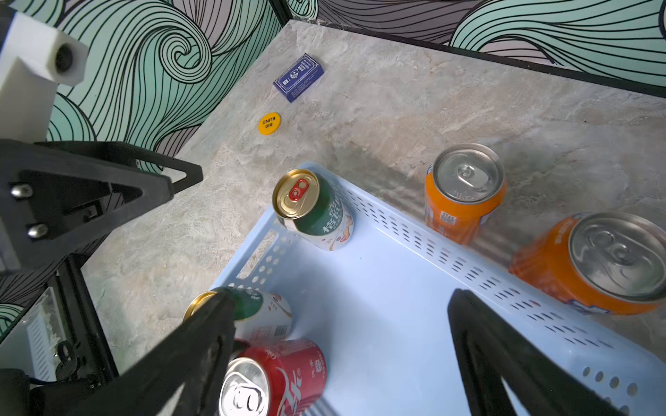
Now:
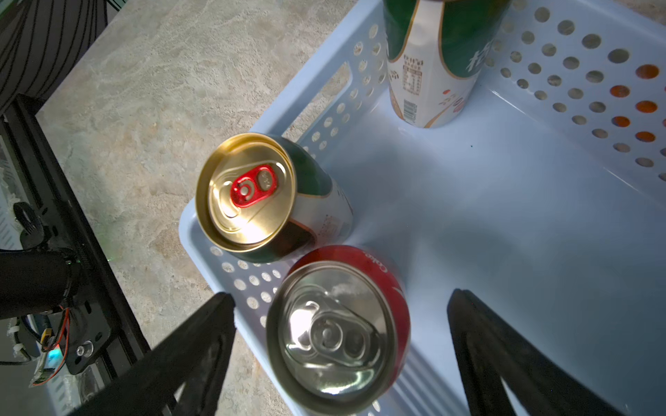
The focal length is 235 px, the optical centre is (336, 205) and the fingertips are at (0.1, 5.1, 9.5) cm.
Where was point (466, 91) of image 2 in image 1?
[339, 234]
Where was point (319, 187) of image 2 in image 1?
[247, 312]
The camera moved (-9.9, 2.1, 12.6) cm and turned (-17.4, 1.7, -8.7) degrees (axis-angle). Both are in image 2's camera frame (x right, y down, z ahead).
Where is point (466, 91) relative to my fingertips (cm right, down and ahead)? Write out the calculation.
Same point in image 1: (339, 234)
Lens distortion: small
Corrected for the turn = (339, 234) rotated by (17.4, -1.7, 8.7) degrees = (333, 162)
Parallax in x = 333 - 466 = -133 px
Pixels from centre = 333 - 336 = -3 px
Depth = (focal length × move right - pixels from centre × move ahead) / parallax = (235 × (-9.9) - (-3) × 12.6) / (-133) = (-2326.5 - (-37.8)) / (-133) = -2288.7 / (-133) = 17.2 cm
Right of the camera ≈ 9.5 cm
Down from the camera ≈ -7.8 cm
Offset = (right, down, depth) - fingertips = (9.5, -7.8, 17.2) - (0.1, 5.1, 9.5) = (9.4, -12.9, 7.7) cm
Would the fingertips close on that exact spot? no
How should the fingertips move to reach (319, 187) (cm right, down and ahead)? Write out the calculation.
Same point in image 1: (247, 312)
Lens distortion: small
Corrected for the turn = (247, 312) rotated by (17.4, -1.7, 8.7) degrees = (237, 221)
Parallax in x = 237 - 319 = -82 px
Pixels from centre = 237 - 336 = -99 px
Depth = (focal length × move right - pixels from centre × move ahead) / parallax = (235 × (-9.9) - (-99) × 12.6) / (-82) = (-2326.5 - (-1247.4)) / (-82) = -1079.1 / (-82) = 13.2 cm
Right of the camera = (x - centre x) × depth / focal length = (319 - 336) × 13.2 / 235 = -1.0 cm
Down from the camera = (y - centre y) × depth / focal length = (187 - 205) × 13.2 / 235 = -1.0 cm
Offset = (right, down, depth) - fingertips = (-1.0, -1.0, 13.2) - (0.1, 5.1, 9.5) = (-1.1, -6.1, 3.7) cm
Would the fingertips close on that exact spot? no
